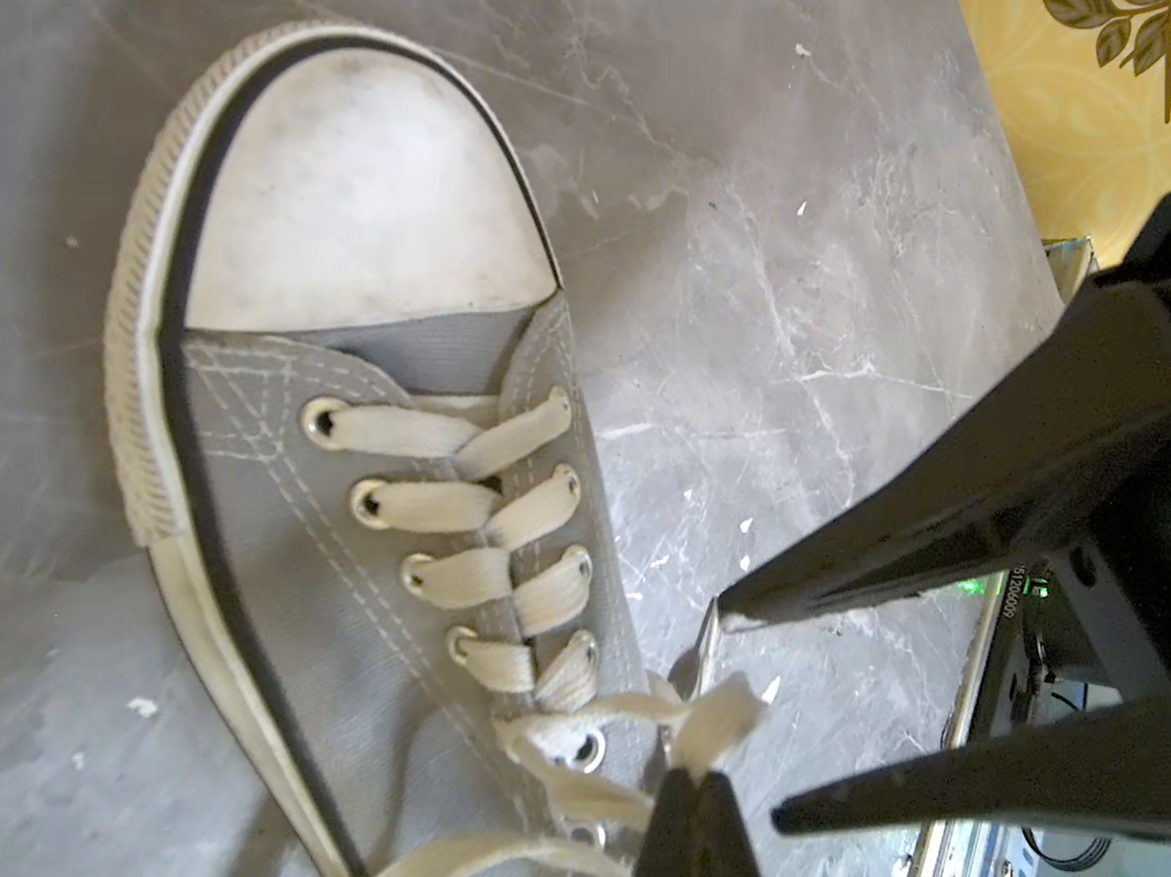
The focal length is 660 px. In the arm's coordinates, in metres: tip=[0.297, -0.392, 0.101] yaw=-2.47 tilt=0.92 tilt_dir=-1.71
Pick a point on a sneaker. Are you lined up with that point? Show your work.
Sneaker: pixel (355, 441)
Going straight down, the gripper lands at: (536, 737)
Gap right in the image ~ -0.032 m
Gap up in the image ~ 0.052 m
Image right, in the arm's axes = (cos(yaw), sin(yaw)) = (cos(-2.47), sin(-2.47)) = (-0.783, -0.622)
Image up, in the arm's axes = (-sin(yaw), cos(yaw)) = (0.622, -0.783)
Move = gap right * image right + gap up * image up = -0.032 * (-0.783, -0.622) + 0.052 * (0.622, -0.783) = (0.057, -0.021) m
Target = tip + move = (0.297, -0.392) + (0.057, -0.021) = (0.354, -0.413) m
Distance to move = sqrt(0.057**2 + (-0.021)**2) = 0.061 m
Lined up (within 0.02 m)? 0.061 >= 0.02, so no
